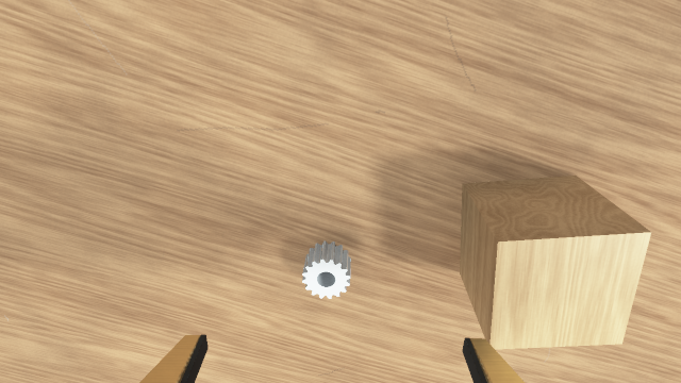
1. Which object has the greater depth, the block seen at (549, 262) or the surface at (670, 345)?
surface at (670, 345)
2. If you measured straight from the gear seen at (327, 262) to the block seen at (549, 262) with a ruler, what would you get, in m? Leave out the unit.
0.081
3. Could you estimate how far the surface at (389, 109) is from the camera, in m? Leave out the unit.
0.148
4. How far apart, point to point, are the surface at (389, 109) and the surface at (658, 222), in m? Leave out the unit.
0.123
5. Between the surface at (176, 36) and the surface at (165, 81), what's the distance, in m? Leave out the unit.
0.017
6. Looking at this photo, would you say the surface at (658, 222) is nearer to the camera than the surface at (305, 50)?
no
